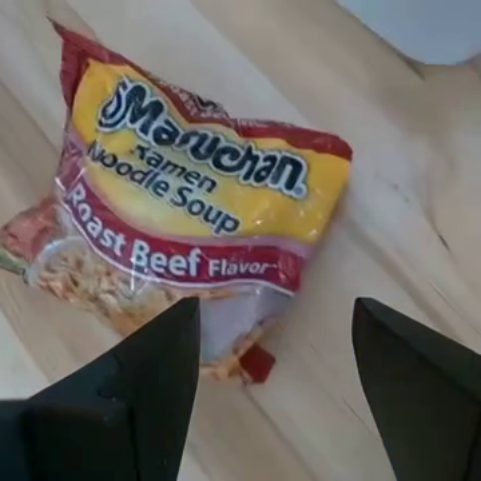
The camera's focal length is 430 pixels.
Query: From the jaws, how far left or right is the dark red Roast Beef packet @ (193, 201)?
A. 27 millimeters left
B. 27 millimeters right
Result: A
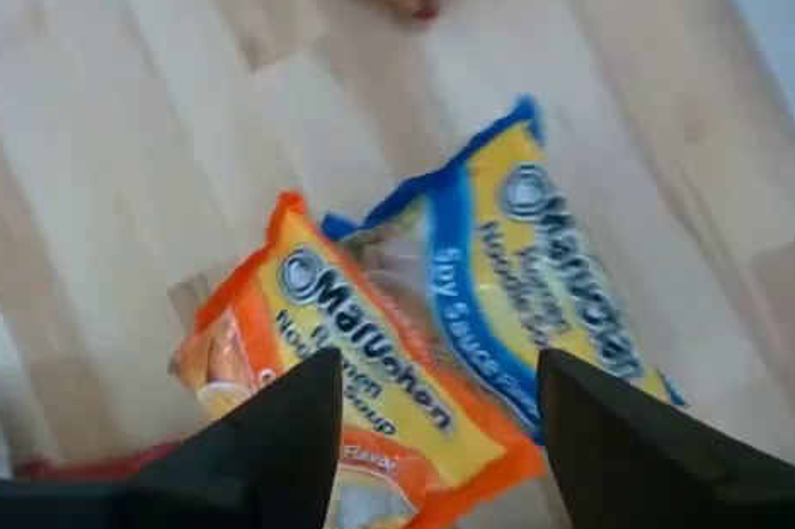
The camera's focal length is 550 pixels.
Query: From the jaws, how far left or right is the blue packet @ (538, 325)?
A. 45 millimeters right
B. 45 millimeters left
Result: A
